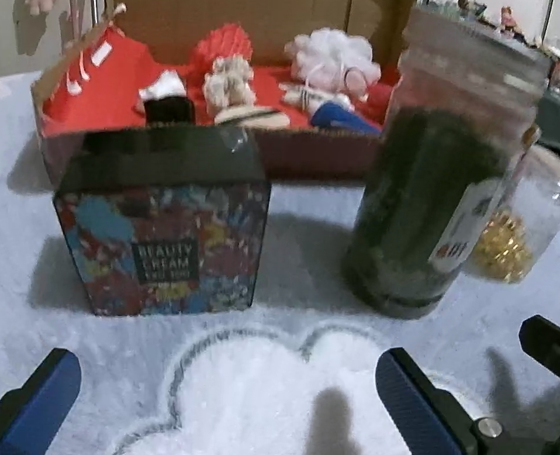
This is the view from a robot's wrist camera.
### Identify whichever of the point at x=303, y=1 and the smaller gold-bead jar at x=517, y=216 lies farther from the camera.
The point at x=303, y=1.

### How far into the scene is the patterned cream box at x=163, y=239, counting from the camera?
11.3 cm.

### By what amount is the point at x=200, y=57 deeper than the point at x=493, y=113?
20.9 cm.

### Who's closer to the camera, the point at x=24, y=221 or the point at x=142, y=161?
The point at x=142, y=161.

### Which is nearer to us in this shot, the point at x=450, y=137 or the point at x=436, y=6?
The point at x=450, y=137.

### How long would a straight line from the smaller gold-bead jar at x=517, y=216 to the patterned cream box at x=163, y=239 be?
18.7 cm.

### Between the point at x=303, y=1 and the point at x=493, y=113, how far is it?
35.9 cm.

